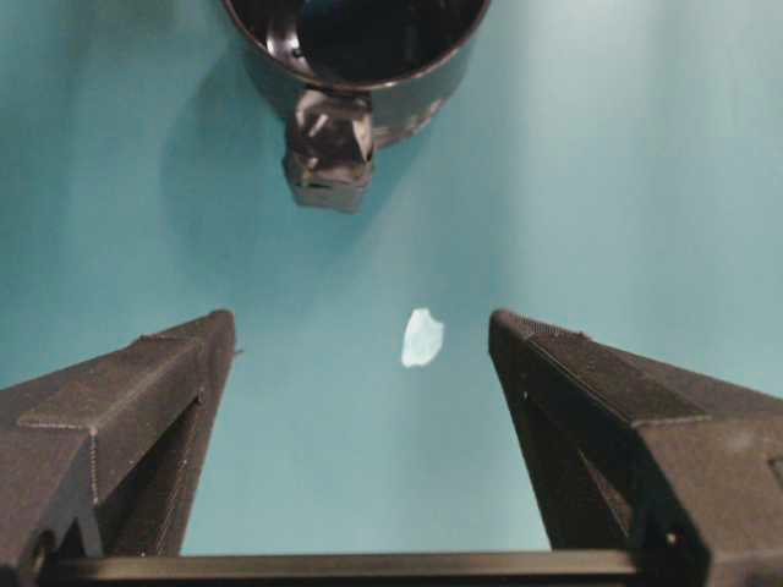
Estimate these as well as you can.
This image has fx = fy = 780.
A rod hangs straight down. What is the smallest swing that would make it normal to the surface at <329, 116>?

Roughly 15°

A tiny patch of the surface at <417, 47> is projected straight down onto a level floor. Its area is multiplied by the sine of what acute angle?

Roughly 73°

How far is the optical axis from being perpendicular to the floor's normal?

Roughly 83°

